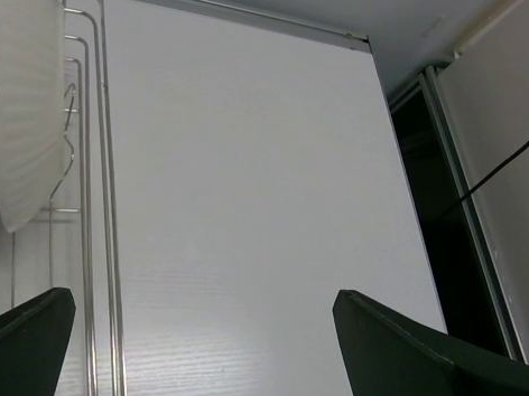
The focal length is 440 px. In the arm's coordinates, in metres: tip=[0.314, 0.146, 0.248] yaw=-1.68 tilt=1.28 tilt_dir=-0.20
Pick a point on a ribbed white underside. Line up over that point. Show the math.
Ribbed white underside: pixel (26, 86)
Spot straight below the gripper: (115, 379)
Offset right in the picture ~ -0.081 m
Offset up in the picture ~ 0.139 m
Picture right, in the arm's axes = (cos(yaw), sin(yaw)) = (cos(-1.68), sin(-1.68)) = (-0.109, -0.994)
Picture up, in the arm's axes = (-sin(yaw), cos(yaw)) = (0.994, -0.109)
Move = offset right * picture right + offset up * picture up = -0.081 * (-0.109, -0.994) + 0.139 * (0.994, -0.109) = (0.147, 0.065) m
Target = tip + move = (0.314, 0.146) + (0.147, 0.065) = (0.461, 0.211) m
Distance to move = sqrt(0.147**2 + 0.065**2) = 0.161 m
Lined up to begin with (within 0.02 m)? 0.161 >= 0.02, so no
